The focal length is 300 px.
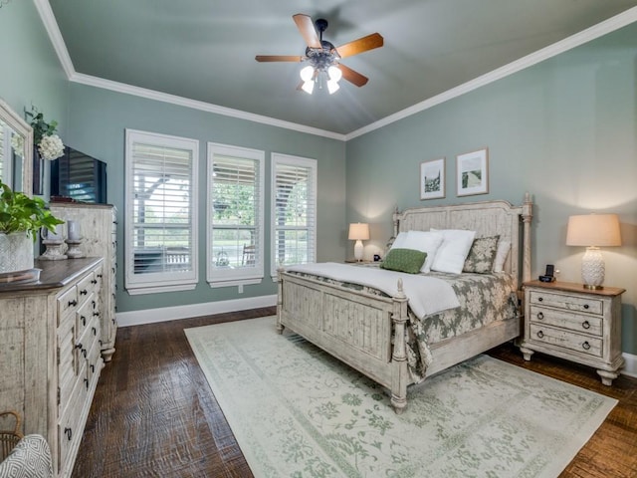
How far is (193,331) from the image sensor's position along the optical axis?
358 centimetres

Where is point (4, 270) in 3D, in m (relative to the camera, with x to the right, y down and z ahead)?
(-1.37, 0.14, 1.29)

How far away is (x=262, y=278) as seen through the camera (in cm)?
474

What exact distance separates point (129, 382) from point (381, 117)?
459cm

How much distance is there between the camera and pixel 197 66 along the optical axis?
3.23 m

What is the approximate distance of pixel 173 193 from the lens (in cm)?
402

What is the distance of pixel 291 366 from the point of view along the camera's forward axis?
264 centimetres

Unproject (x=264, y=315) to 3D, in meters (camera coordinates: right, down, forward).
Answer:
(-0.78, 1.10, 4.27)

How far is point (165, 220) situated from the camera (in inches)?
156

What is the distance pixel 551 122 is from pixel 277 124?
3.61 m

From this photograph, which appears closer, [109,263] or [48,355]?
[48,355]

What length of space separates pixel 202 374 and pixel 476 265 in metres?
2.85

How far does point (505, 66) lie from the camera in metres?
3.24

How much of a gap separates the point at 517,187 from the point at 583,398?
2.05m

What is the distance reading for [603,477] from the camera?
146 cm

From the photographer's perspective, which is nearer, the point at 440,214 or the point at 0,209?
the point at 0,209

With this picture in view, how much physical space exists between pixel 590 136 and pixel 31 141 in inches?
183

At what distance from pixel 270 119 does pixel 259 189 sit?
114 centimetres

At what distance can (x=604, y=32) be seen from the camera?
2.60 meters

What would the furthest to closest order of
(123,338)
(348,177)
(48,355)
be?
(348,177)
(123,338)
(48,355)

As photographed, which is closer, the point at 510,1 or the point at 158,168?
the point at 510,1

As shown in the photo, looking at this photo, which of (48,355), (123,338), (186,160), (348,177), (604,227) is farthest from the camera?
(348,177)

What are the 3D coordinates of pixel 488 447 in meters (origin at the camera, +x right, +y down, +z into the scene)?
(0.96, 1.17, 1.67)
